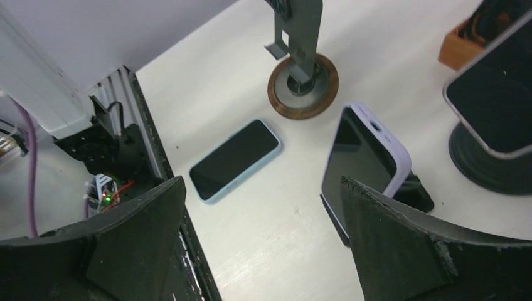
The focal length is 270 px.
The direction the black stand seen at x=503, y=175 must move sideways to be horizontally centred in the image is left.
In this picture, the black stand seen at x=503, y=175 is positioned, with respect to the phone stand seen at x=413, y=195, to the right.
